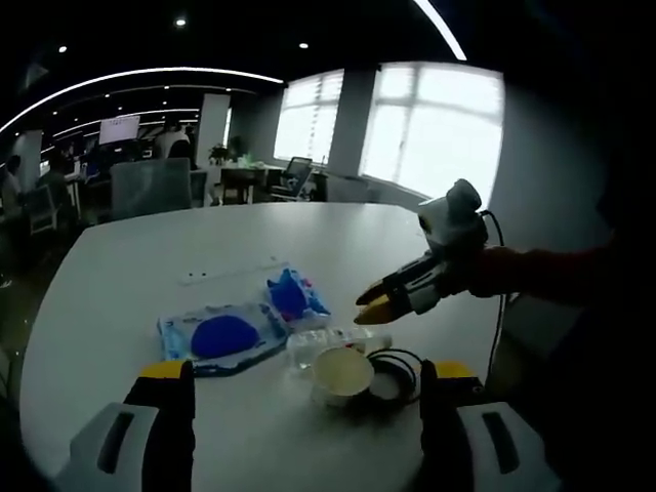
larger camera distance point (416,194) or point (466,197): Point (416,194).
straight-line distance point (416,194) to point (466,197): 224 centimeters.
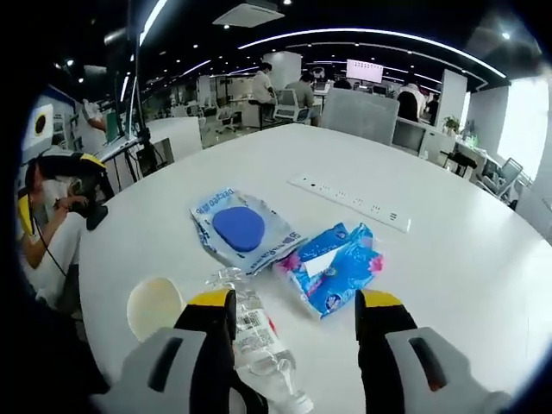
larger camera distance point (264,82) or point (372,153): Point (264,82).
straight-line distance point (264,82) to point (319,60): 244 centimeters.
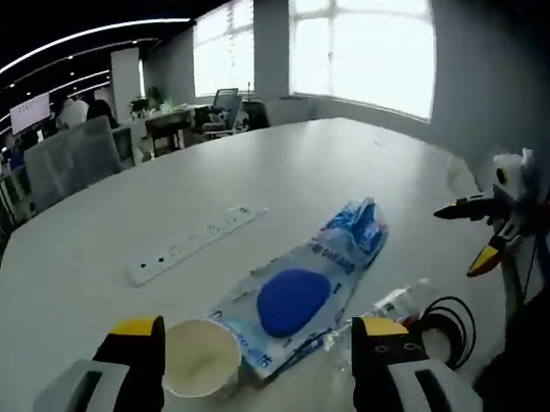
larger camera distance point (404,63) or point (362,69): Point (362,69).
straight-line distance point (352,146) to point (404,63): 163 centimeters.
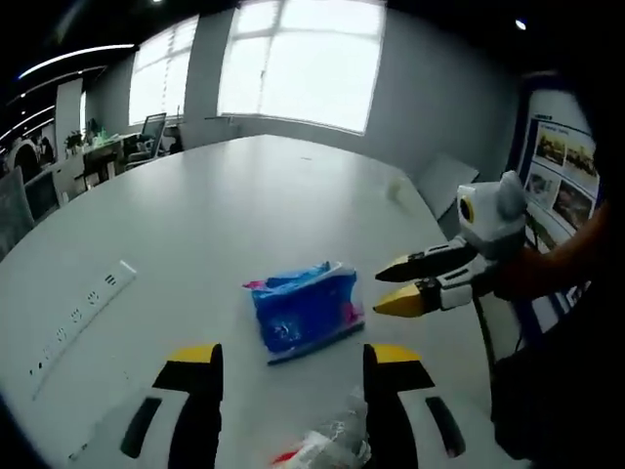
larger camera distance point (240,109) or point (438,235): Point (240,109).
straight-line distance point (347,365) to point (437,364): 13 centimeters.
